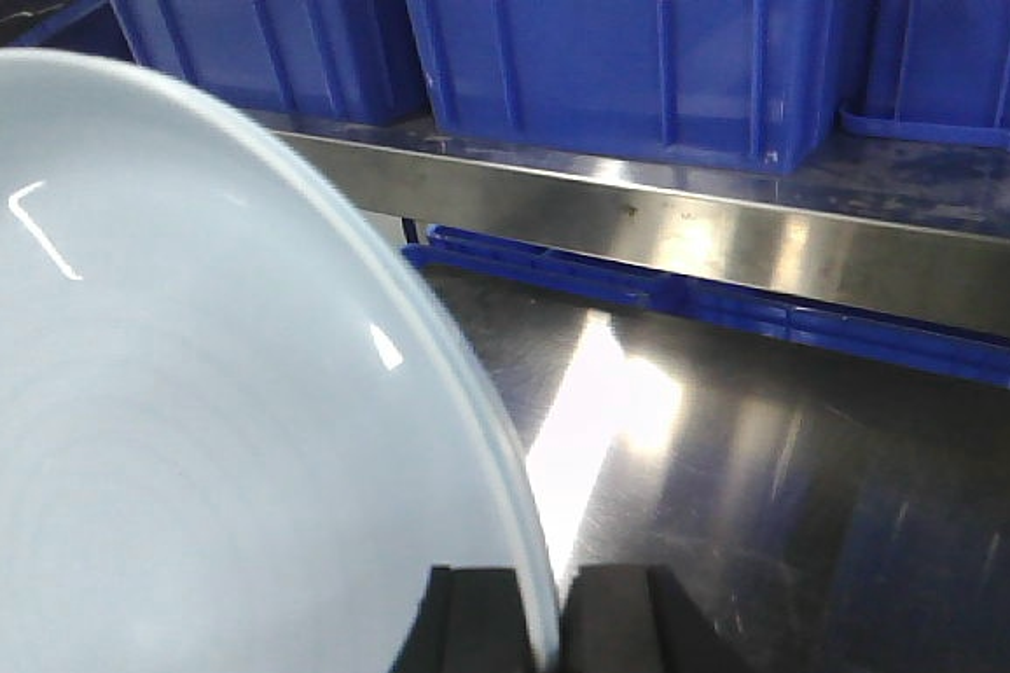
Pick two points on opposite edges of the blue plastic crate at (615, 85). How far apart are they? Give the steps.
True size ≈ 32.3 cm
Opposite edges: (428, 85), (860, 85)
Size in pixels = 860 - 428 = 432 px
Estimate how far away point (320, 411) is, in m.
0.132
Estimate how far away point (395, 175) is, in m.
0.672
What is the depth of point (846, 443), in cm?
49.1
